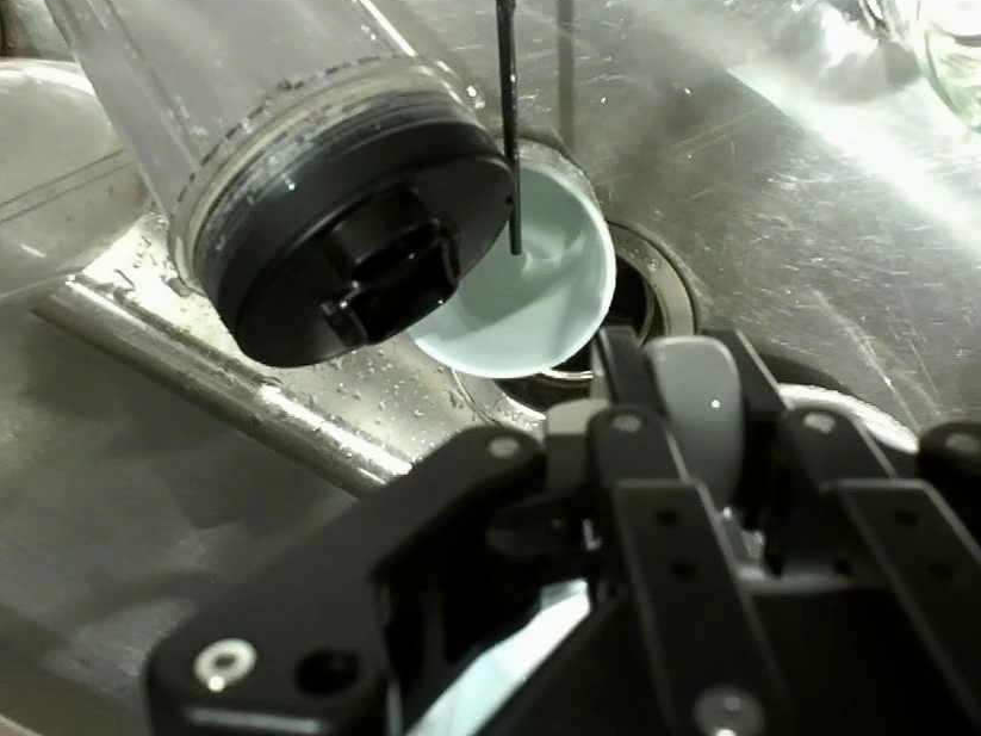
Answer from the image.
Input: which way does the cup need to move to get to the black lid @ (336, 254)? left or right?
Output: left
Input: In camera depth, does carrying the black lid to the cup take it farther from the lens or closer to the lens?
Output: farther
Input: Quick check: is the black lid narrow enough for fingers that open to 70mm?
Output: no
